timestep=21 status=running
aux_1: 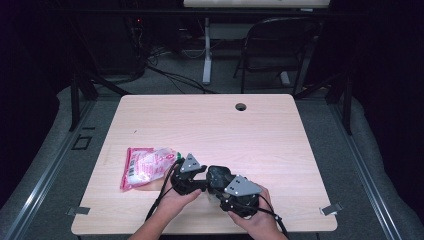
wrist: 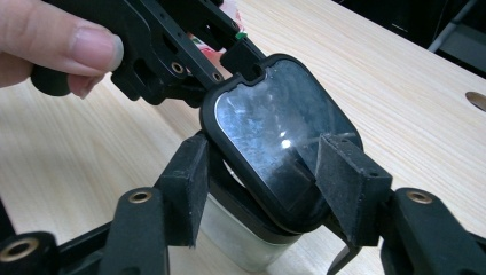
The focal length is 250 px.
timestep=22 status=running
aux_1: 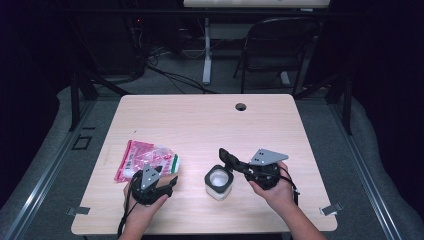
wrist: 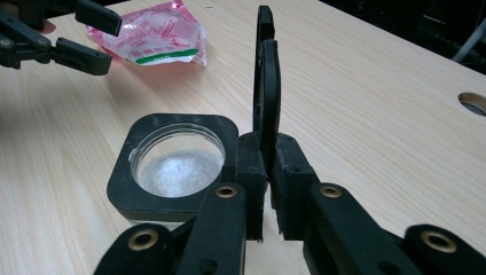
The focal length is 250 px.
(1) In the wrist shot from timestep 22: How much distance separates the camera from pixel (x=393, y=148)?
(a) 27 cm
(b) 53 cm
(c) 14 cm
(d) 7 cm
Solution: a
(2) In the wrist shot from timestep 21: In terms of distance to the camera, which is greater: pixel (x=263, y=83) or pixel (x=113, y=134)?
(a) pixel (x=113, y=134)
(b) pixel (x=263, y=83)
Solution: a
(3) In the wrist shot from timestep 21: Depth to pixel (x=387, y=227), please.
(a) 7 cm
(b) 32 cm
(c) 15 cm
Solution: a
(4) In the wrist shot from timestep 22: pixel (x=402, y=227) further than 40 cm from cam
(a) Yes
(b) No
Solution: b
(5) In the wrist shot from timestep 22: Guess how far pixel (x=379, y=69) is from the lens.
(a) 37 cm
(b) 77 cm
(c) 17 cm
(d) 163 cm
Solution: a
